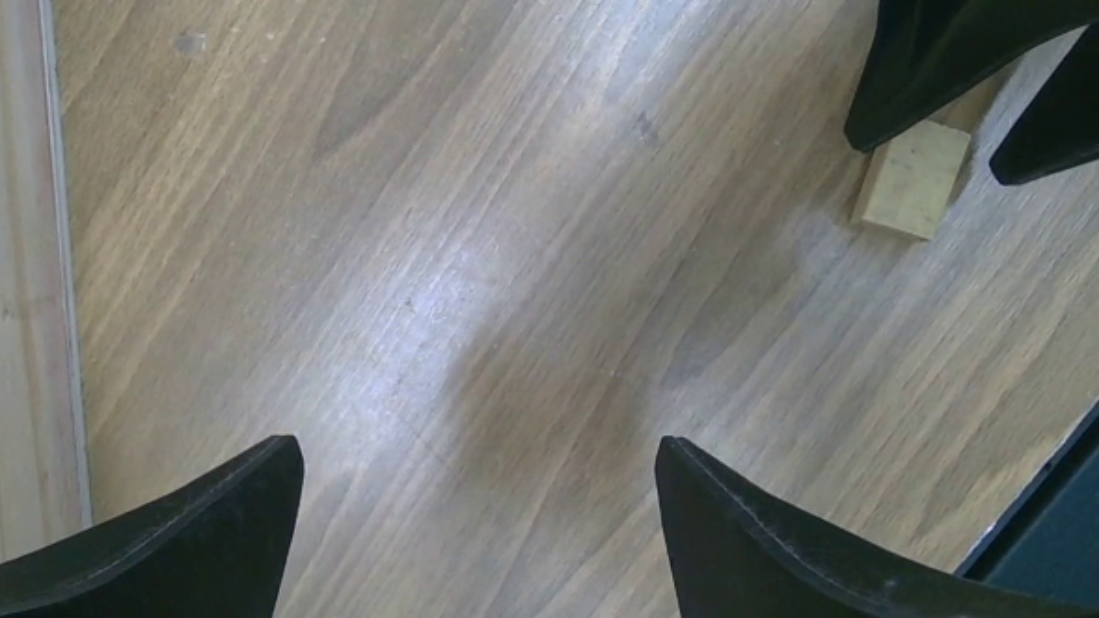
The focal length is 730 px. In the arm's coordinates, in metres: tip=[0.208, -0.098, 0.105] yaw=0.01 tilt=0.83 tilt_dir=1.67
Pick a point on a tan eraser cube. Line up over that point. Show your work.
Tan eraser cube: at (909, 179)
Spot straight below the gripper: (516, 405)
Gap right in the image ≈ 0.118 m
Gap up in the image ≈ 0.069 m
Image right, in the arm's axes = (cos(yaw), sin(yaw)) = (cos(0.01), sin(0.01)) = (1.000, 0.010)
Image up, in the arm's axes = (-sin(yaw), cos(yaw)) = (-0.010, 1.000)
Move = gap right × image right + gap up × image up = 0.118 × (1.000, 0.010) + 0.069 × (-0.010, 1.000) = (0.117, 0.070) m
Target = tip + move = (0.208, -0.098) + (0.117, 0.070) = (0.325, -0.028) m
Distance to move = √(0.117² + 0.070²) = 0.136 m
Lined up before moving (within 0.02 m)? 0.136 ≥ 0.02, so no
